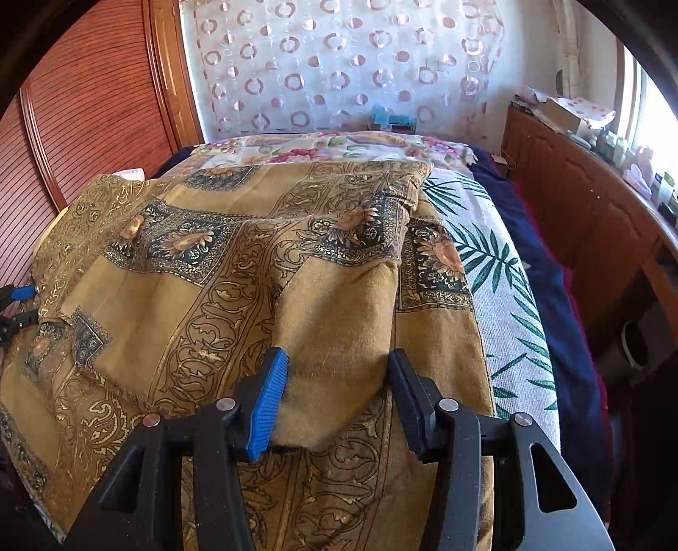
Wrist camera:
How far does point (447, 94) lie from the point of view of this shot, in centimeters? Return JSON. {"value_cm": 124.2}
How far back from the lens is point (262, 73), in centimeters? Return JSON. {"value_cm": 129.4}
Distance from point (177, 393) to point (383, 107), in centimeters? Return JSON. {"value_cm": 186.9}
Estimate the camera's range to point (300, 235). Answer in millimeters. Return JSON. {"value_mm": 161}
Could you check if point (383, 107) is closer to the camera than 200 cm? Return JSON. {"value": true}
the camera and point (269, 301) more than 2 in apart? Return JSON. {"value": true}
